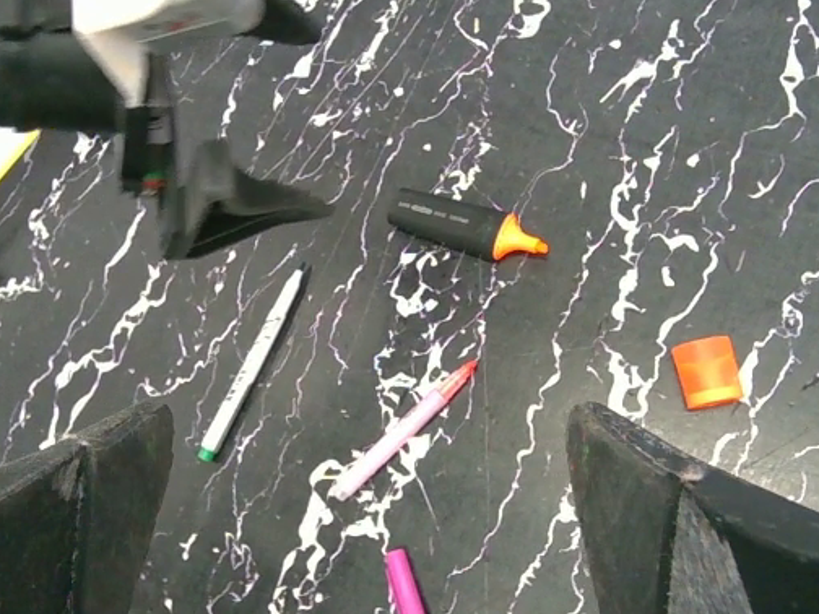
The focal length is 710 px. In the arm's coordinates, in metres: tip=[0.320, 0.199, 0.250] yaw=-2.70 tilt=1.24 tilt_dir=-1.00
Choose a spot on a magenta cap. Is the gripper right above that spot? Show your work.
Magenta cap: pixel (408, 605)
Where the gripper would land: (547, 512)
Gap right in the picture ~ -0.072 m
Gap up in the picture ~ -0.044 m
Picture right, in the arm's axes = (cos(yaw), sin(yaw)) = (cos(-2.70), sin(-2.70)) = (-0.904, -0.427)
Picture up, in the arm's axes = (-sin(yaw), cos(yaw)) = (0.427, -0.904)
Move = gap right * picture right + gap up * picture up = -0.072 * (-0.904, -0.427) + (-0.044) * (0.427, -0.904) = (0.046, 0.071) m
Goal = tip + move = (0.320, 0.199) + (0.046, 0.071) = (0.366, 0.270) m
Distance to move = sqrt(0.046**2 + 0.071**2) = 0.085 m
Lined up (within 0.02 m)? 0.085 >= 0.02, so no
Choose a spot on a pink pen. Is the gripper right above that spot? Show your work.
Pink pen: pixel (364, 466)
Where the gripper would land: (547, 512)
Gap right in the picture ~ -0.095 m
Gap up in the picture ~ 0.027 m
Picture right, in the arm's axes = (cos(yaw), sin(yaw)) = (cos(-2.70), sin(-2.70)) = (-0.904, -0.427)
Picture up, in the arm's axes = (-sin(yaw), cos(yaw)) = (0.427, -0.904)
Move = gap right * picture right + gap up * picture up = -0.095 * (-0.904, -0.427) + 0.027 * (0.427, -0.904) = (0.097, 0.016) m
Goal = tip + move = (0.320, 0.199) + (0.097, 0.016) = (0.417, 0.215) m
Distance to move = sqrt(0.097**2 + 0.016**2) = 0.098 m
Lined up (within 0.02 m)? 0.098 >= 0.02, so no
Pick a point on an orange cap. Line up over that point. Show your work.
Orange cap: pixel (704, 356)
Where the gripper would land: (547, 512)
Gap right in the picture ~ 0.083 m
Gap up in the picture ~ 0.068 m
Picture right, in the arm's axes = (cos(yaw), sin(yaw)) = (cos(-2.70), sin(-2.70)) = (-0.904, -0.427)
Picture up, in the arm's axes = (-sin(yaw), cos(yaw)) = (0.427, -0.904)
Move = gap right * picture right + gap up * picture up = 0.083 * (-0.904, -0.427) + 0.068 * (0.427, -0.904) = (-0.046, -0.097) m
Goal = tip + move = (0.320, 0.199) + (-0.046, -0.097) = (0.274, 0.102) m
Distance to move = sqrt((-0.046)**2 + (-0.097)**2) = 0.107 m
Lined up to begin with (within 0.02 m)? 0.107 >= 0.02, so no
